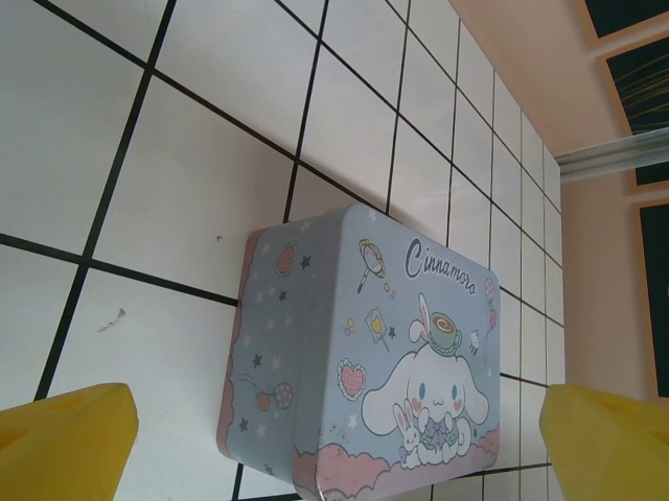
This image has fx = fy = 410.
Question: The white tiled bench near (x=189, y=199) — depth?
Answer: 21.1cm

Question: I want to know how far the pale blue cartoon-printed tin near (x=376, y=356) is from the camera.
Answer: 18.8cm

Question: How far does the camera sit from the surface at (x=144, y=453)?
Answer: 18.1cm

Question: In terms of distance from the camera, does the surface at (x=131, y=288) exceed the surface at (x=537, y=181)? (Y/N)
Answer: N

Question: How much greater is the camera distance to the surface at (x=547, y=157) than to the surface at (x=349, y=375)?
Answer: 52.9cm

